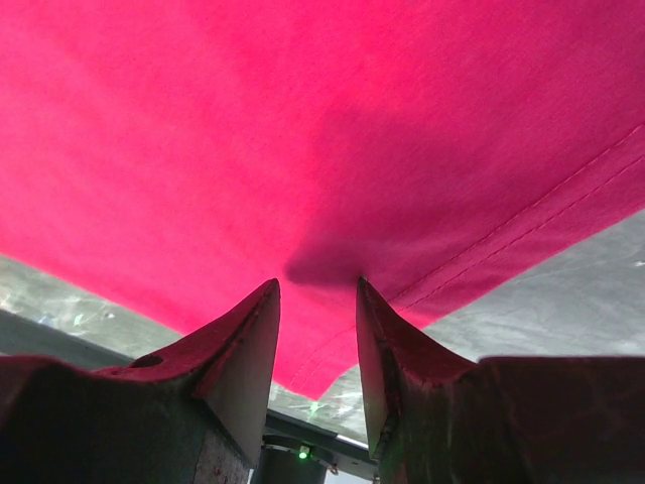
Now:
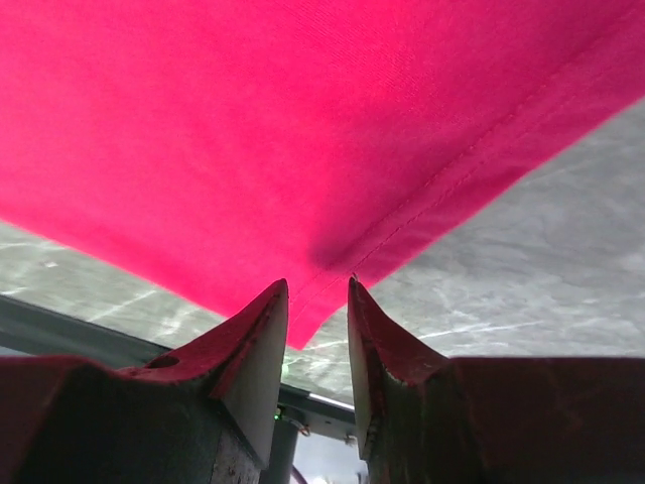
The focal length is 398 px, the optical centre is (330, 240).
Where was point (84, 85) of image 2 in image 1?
[145, 198]
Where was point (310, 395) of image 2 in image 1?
[338, 436]
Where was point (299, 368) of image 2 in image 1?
[326, 412]
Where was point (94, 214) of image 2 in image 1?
[148, 282]
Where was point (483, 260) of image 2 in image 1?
[486, 337]
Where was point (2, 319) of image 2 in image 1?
[68, 353]
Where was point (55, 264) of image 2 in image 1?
[114, 316]
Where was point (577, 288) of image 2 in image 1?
hidden
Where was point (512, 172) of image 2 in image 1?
[499, 276]
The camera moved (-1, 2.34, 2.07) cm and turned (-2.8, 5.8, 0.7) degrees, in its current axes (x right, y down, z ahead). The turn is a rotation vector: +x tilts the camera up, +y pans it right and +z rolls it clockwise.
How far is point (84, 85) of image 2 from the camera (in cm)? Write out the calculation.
Match in image 1: (145, 198)
Lens distortion: small
Without the rotation = (145, 198) rotated by (2.8, -5.8, -0.7) degrees = (91, 178)
Parallax in y = 178 - 85 = 93 px
Pixels from centre = 178 - 240 = -62 px
Depth = (focal length × move down - pixels from centre × move ahead) / parallax = (398 × 2.34 - (-62) × 2.07) / 93 = (931.32 - (-128.34)) / 93 = 1059.66 / 93 = 11.4 cm
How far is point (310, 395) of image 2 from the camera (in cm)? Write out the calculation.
Match in image 1: (338, 436)
Lens distortion: small
Without the rotation = (338, 436) rotated by (2.8, -5.8, -0.7) degrees = (300, 413)
Parallax in y = 413 - 395 = 18 px
Pixels from centre = 413 - 240 = 173 px
Depth = (focal length × move down - pixels from centre × move ahead) / parallax = (398 × 2.34 - 173 × 2.07) / 18 = (931.32 - 358.11) / 18 = 573.21 / 18 = 31.8 cm
